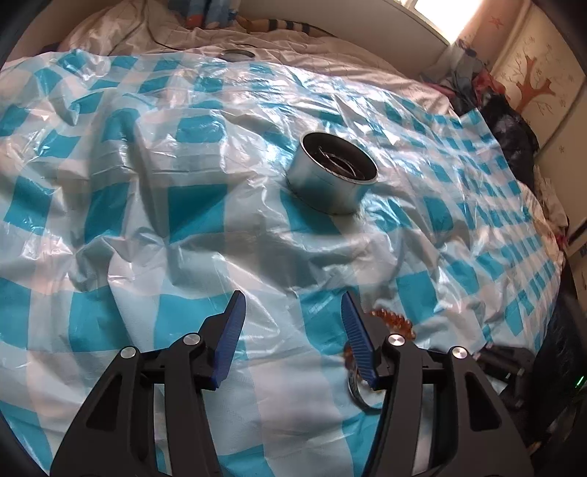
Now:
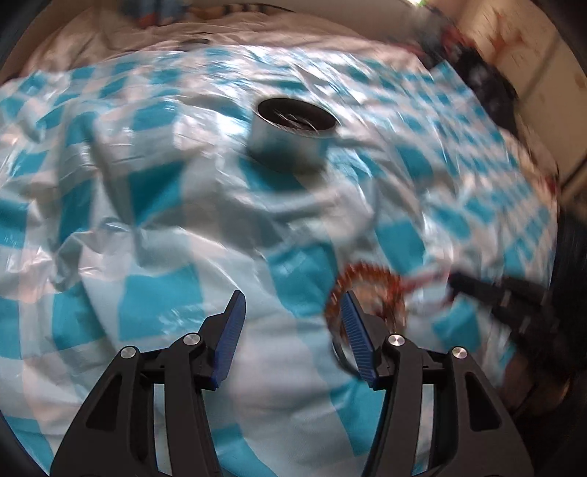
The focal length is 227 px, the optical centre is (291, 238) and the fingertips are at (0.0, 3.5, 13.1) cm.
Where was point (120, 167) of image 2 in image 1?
[161, 178]
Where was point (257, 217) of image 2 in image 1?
[295, 256]
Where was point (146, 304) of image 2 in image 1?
[181, 327]
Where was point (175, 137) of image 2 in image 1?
[221, 158]
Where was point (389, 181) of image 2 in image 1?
[414, 231]
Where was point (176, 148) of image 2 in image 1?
[221, 170]
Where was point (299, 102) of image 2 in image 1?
[341, 141]
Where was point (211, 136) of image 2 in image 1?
[254, 162]
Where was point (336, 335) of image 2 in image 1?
[353, 373]
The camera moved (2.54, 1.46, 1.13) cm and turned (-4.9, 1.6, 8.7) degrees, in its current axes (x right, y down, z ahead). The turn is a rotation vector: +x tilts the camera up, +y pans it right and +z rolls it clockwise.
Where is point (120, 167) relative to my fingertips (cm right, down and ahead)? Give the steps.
In image 1: (161, 178)
Lens distortion: too large to triangulate
Depth: about 15.7 cm
Right of the camera: about -15.7 cm
Down from the camera: about -6.5 cm
Offset = (right, down, depth) - fingertips = (-15.7, -6.5, 15.7) - (0.0, 3.5, 13.1) = (-15.7, -10.0, 2.6) cm
Between the fingers? no
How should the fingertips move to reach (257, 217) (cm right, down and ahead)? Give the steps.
In image 1: (295, 256)
Lens distortion: small
Without the rotation = (295, 256) rotated by (4.9, -1.6, -8.7) degrees = (290, 236)
Shift in x = 290 - 257 = 33 px
Pixels from centre = 290 - 291 = -1 px
Depth = (focal length * move right - pixels from centre * move ahead) / shift = (227 * 2.54 - (-1) * 1.13) / 33 = (576.58 - (-1.13)) / 33 = 577.71 / 33 = 17.5 cm
Right of the camera = (x - centre x) * depth / focal length = (257 - 291) * 17.5 / 227 = -2.6 cm
Down from the camera = (y - centre y) * depth / focal length = (217 - 238) * 17.5 / 227 = -1.6 cm
Offset = (right, down, depth) - fingertips = (-2.6, -1.6, 17.5) - (0.0, 3.5, 13.1) = (-2.6, -5.1, 4.4) cm
Between the fingers? no
